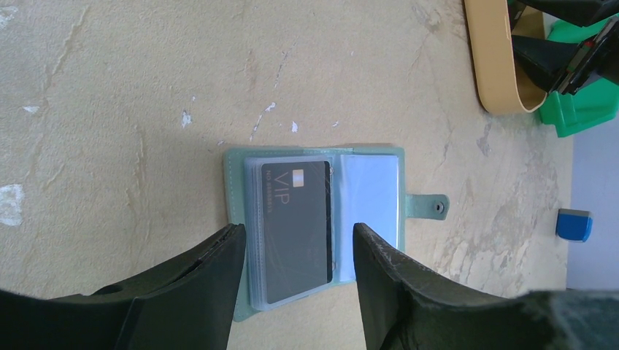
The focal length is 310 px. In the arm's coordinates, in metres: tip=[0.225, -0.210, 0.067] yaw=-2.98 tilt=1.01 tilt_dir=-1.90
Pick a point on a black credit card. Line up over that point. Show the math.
Black credit card: pixel (295, 233)
Spot straight below the gripper: (255, 221)
Error right in the picture ~ 0.028 m
Error up in the picture ~ -0.009 m
Picture right, in the arm's axes = (cos(yaw), sin(yaw)) = (cos(-2.98), sin(-2.98)) = (-0.987, -0.161)
Picture up, in the arm's axes = (-sin(yaw), cos(yaw)) = (0.161, -0.987)
Move = error right * picture right + error up * picture up = 0.028 * (-0.987, -0.161) + (-0.009) * (0.161, -0.987) = (-0.029, 0.004) m
Target = tip + move = (0.225, -0.210) + (-0.029, 0.004) = (0.196, -0.206) m
Length of the move = sqrt((-0.029)**2 + 0.004**2) = 0.029 m
Lined up already (within 0.02 m)? 0.029 >= 0.02, so no
